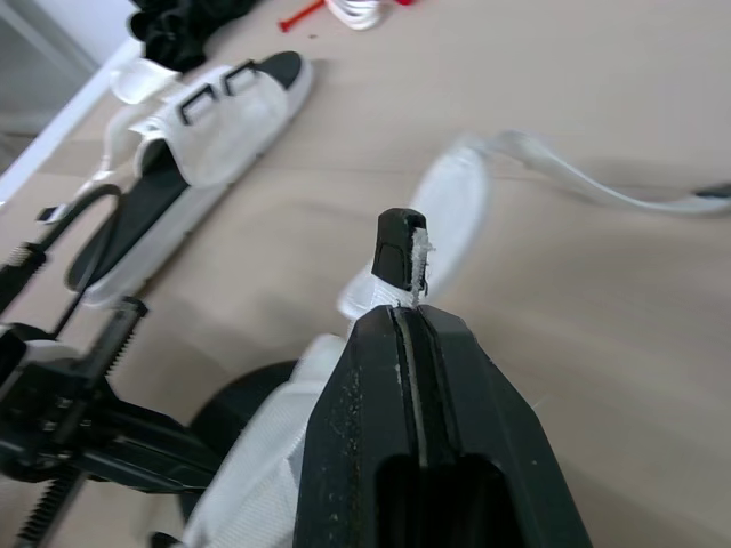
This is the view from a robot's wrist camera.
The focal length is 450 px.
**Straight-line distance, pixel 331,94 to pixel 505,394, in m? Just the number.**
0.345

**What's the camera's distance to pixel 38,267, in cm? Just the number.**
17.0

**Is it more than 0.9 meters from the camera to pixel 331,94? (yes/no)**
No

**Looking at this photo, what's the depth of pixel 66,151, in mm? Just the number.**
596

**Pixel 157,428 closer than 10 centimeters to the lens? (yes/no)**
No

